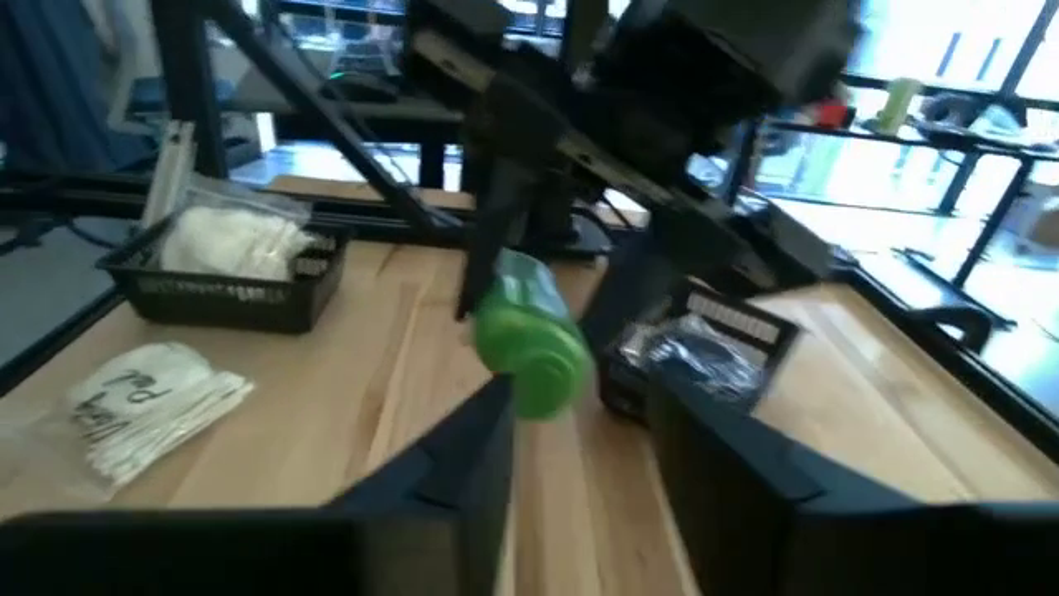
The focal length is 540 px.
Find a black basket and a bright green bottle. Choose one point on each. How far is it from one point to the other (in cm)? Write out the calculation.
Black basket: at (177, 298), depth ≈ 39.4 cm
Bright green bottle: at (531, 346), depth ≈ 14.6 cm
Gap in the image plane ≈ 26.6 cm
Depth gap = 39.4 − 14.6 = 24.8 cm
Distance = √(gap in the image plane² + depth gap²) = √(26.6² + 24.8²) = 36.4 cm
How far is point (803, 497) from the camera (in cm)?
5.9
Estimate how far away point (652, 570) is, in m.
0.28
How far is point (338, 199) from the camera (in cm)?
62.3
